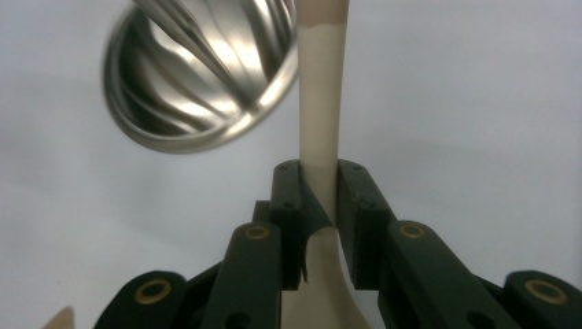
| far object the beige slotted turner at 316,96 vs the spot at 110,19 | spot at 110,19 |
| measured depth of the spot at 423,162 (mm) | 143 |
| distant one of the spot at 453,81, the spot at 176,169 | spot at 176,169 |
